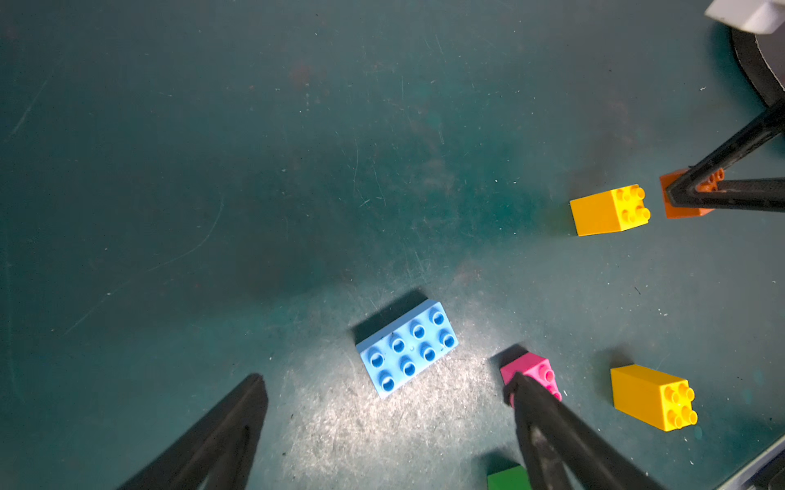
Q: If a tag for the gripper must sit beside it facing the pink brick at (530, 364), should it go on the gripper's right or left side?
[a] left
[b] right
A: [b] right
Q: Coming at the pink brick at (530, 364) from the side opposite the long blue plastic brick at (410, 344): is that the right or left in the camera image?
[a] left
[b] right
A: [b] right
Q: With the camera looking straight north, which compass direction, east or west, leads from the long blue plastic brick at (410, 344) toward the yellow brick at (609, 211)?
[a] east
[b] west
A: [a] east
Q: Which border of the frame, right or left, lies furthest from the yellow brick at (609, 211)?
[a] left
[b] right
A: [a] left
